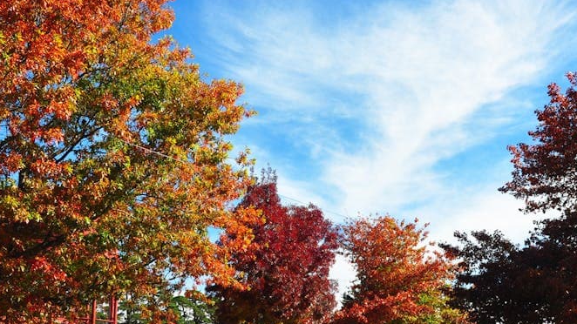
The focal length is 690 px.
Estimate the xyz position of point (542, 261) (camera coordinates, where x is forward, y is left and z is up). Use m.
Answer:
(20.65, -7.77, -3.06)

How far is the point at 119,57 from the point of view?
44.9ft

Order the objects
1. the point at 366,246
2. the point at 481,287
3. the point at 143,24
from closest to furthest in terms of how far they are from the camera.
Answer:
1. the point at 143,24
2. the point at 481,287
3. the point at 366,246

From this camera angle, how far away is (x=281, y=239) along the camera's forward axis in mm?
24786

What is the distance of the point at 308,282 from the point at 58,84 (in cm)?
1453

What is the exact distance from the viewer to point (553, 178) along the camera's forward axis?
21372 millimetres

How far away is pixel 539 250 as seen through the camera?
20.9 meters

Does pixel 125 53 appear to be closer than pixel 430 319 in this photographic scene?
Yes

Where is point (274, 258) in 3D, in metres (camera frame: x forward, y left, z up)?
(24.50, 0.47, -3.42)

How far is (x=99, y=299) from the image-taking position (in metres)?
15.6

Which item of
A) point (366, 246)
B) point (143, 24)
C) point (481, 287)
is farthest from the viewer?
point (366, 246)

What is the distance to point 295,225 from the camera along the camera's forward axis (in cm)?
2573

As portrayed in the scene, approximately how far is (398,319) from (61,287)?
25.9 meters

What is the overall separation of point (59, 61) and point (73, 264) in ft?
14.0

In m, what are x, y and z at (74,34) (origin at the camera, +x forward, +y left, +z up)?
(13.10, 3.98, 2.38)

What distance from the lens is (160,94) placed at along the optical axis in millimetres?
14094

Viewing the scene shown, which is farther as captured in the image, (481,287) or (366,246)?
(366,246)

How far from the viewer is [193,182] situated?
1448 centimetres

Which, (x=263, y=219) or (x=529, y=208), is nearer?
(x=263, y=219)

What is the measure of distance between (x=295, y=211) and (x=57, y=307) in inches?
490

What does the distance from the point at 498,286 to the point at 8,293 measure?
14325 mm

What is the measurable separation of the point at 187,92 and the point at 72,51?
267 centimetres

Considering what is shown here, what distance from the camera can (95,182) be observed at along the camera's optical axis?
1251cm
